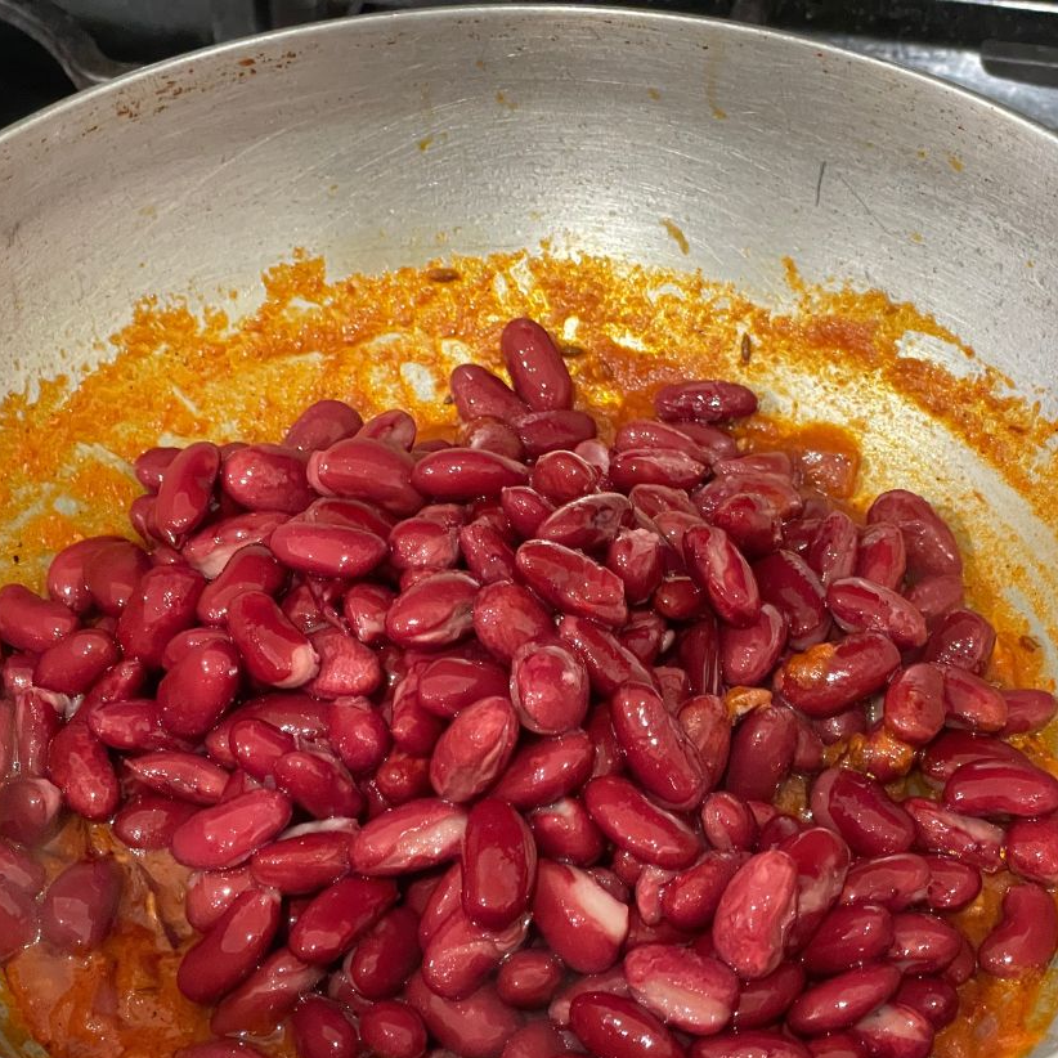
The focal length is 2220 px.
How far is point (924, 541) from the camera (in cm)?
36.8
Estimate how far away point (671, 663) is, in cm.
35.2
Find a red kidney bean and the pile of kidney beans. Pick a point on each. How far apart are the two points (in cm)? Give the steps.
Red kidney bean: pixel (757, 915), depth ≈ 30.6 cm
Pile of kidney beans: pixel (525, 775), depth ≈ 32.1 cm
Gap across the image ≈ 3.7 cm
Depth gap = 32.1 - 30.6 = 1.5 cm
Distance = √(gap across the image² + depth gap²) = √(3.7² + 1.5²) = 4.0 cm
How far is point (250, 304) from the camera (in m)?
0.404
